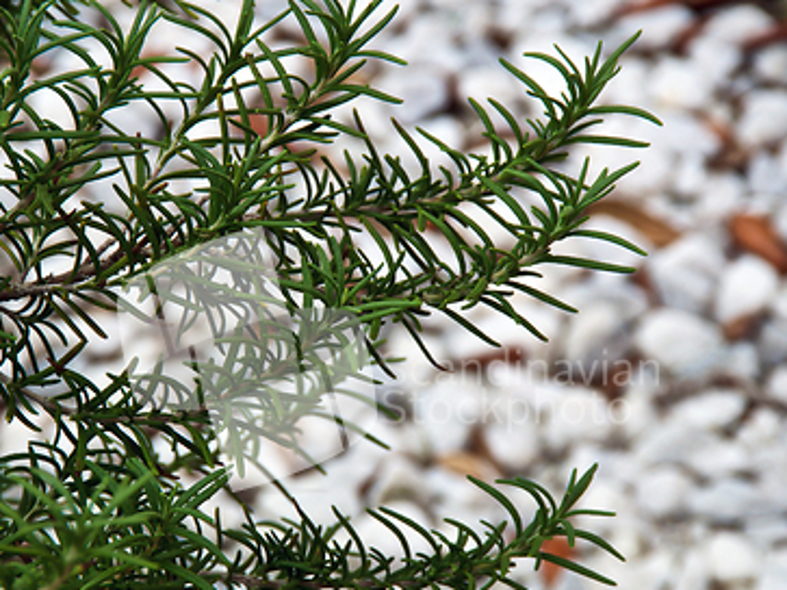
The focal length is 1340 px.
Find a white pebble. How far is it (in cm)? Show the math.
Position in the image: (679, 339)
Endpoints: (638, 328), (718, 350)
Size in pixels = √((718 − 638)² + (350 − 328)²) = 83 px
Real size ≈ 3.0 cm
Distance from the camera = focal length × real size / size in pixels = 1340 × 3.0 / 83 = 48.4 cm
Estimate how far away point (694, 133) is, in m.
0.532
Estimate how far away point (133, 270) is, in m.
0.210
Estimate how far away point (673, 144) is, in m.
0.531
